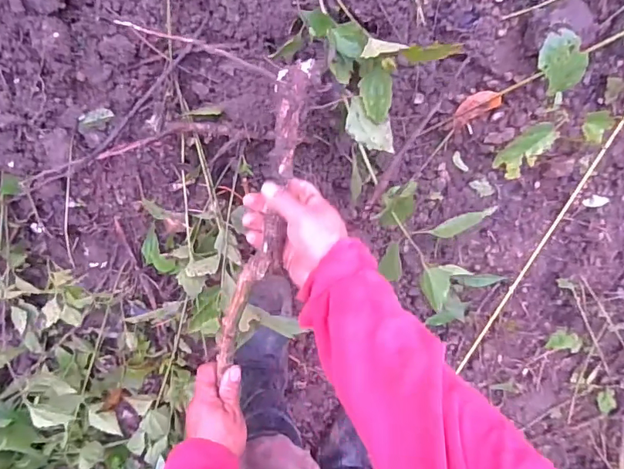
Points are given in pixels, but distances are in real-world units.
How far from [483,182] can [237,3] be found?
20.50 inches

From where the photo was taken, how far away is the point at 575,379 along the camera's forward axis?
3.617ft

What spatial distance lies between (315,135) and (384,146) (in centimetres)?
21.2

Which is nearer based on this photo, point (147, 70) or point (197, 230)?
point (147, 70)

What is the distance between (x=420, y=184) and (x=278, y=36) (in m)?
0.364

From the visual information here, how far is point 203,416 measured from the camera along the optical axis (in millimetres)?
535

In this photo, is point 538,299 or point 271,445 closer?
point 271,445

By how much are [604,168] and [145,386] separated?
3.235 feet

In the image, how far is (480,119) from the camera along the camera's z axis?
81.3 centimetres

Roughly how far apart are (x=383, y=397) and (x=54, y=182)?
0.654 m

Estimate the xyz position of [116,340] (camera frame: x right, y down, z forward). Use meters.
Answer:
(-0.389, 0.208, 0.904)

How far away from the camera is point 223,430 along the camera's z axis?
52.7cm

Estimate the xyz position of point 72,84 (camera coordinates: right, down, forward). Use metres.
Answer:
(-0.378, -0.237, 0.701)

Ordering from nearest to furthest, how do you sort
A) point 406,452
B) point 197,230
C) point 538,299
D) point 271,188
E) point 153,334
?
point 406,452 < point 271,188 < point 197,230 < point 153,334 < point 538,299

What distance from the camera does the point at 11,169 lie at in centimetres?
71.6

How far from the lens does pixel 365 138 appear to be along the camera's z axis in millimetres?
563

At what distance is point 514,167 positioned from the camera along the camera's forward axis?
0.641m

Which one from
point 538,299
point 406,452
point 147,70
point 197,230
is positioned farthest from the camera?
point 538,299

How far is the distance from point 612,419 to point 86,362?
1.158 m

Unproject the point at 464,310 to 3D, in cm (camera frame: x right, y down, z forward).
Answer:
(29.9, 14.9, 98.5)

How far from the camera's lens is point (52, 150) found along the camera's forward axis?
0.723 metres

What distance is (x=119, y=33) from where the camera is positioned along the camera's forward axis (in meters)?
0.680

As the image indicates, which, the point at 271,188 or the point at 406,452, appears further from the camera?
the point at 271,188
